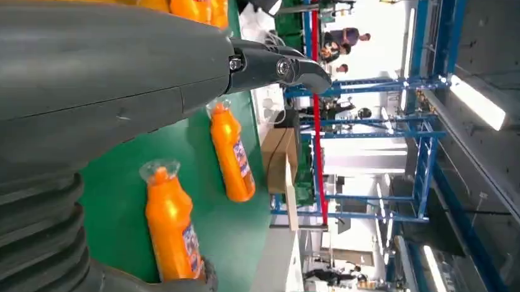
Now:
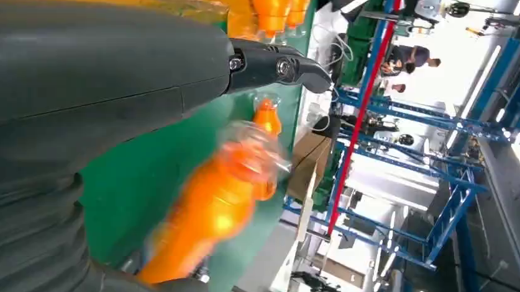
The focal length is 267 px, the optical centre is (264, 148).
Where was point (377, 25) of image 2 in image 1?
[302, 18]
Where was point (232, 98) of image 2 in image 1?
hidden
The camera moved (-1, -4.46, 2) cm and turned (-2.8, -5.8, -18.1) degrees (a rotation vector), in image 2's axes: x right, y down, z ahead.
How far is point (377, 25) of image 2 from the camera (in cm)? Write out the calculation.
In image 1: (302, 18)
Lens distortion: small
With the camera's turn undone = (302, 18) rotated by (2.8, 5.8, 18.1) degrees = (374, 22)
Shift in x = 374 - 377 = -3 px, too small to triangulate
Depth ≈ 199.7 cm
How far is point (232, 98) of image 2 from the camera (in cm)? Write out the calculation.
In image 1: hidden, so can't triangulate
Depth ≈ 54.0 cm
